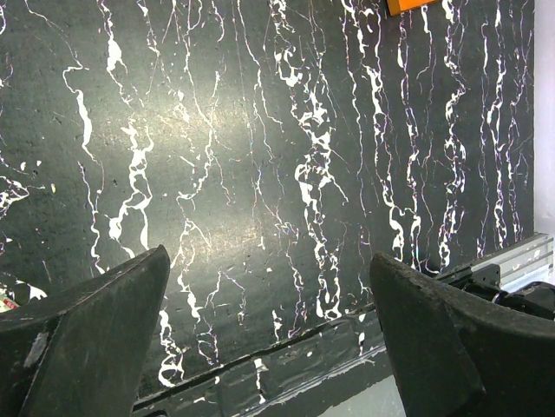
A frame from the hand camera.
Need to know the nearer one: the spot at pixel column 492, row 313 or the spot at pixel column 209, row 115. -> The spot at pixel column 492, row 313 is in front.
For this image, is the camera closer to the spot at pixel column 167, row 399 or not, when compared with the spot at pixel column 414, row 171? -> yes
Is it the case that the spot at pixel column 342, row 198 is closer to the camera than the spot at pixel column 25, row 185? -> no
If I drew a straight line from the spot at pixel column 209, row 115 to the spot at pixel column 414, row 171, how long would it be? -> Close to 31.9 centimetres.
What distance separates the spot at pixel column 342, row 198 from the spot at pixel column 25, row 185? -> About 34.4 centimetres apart.
depth of the spot at pixel column 130, row 313 -> Its depth is about 11.0 centimetres.
